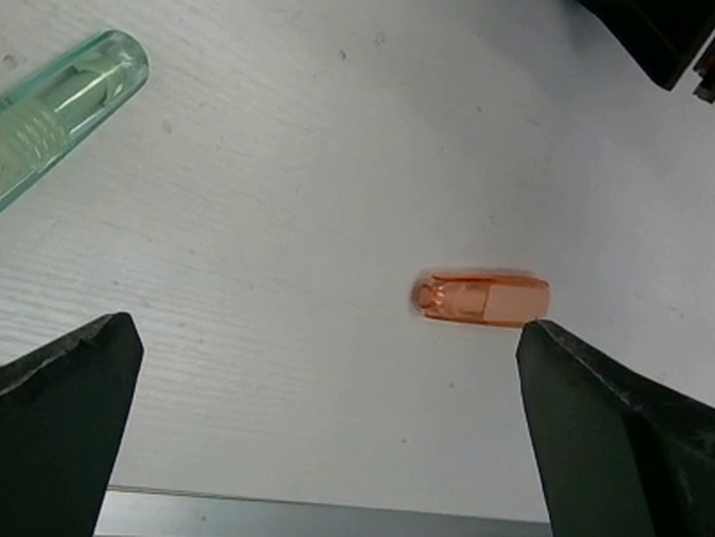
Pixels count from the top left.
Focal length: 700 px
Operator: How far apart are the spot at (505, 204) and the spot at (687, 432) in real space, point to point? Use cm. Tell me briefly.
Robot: Close to 27.9 centimetres.
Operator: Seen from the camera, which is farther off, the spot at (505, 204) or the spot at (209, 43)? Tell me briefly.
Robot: The farther one is the spot at (505, 204).
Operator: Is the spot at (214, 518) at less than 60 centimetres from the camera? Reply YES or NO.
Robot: YES
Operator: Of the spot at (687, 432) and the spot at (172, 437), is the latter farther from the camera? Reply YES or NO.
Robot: YES
